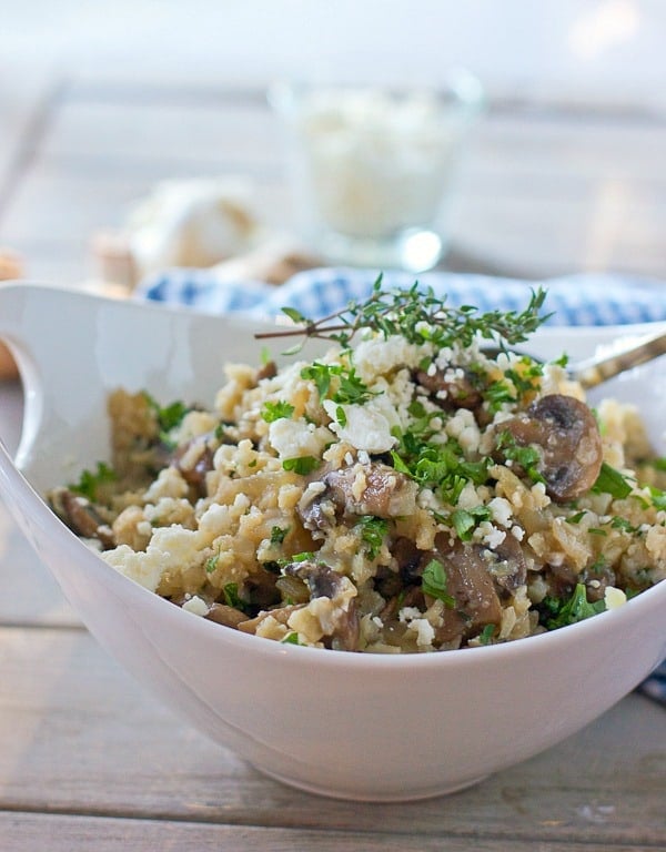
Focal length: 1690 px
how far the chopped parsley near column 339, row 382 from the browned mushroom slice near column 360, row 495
around 2.0 in
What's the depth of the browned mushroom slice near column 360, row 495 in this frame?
around 18.9 in
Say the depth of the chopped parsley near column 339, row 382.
around 20.4 in
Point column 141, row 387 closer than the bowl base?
nope
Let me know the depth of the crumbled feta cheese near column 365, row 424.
around 19.6 in
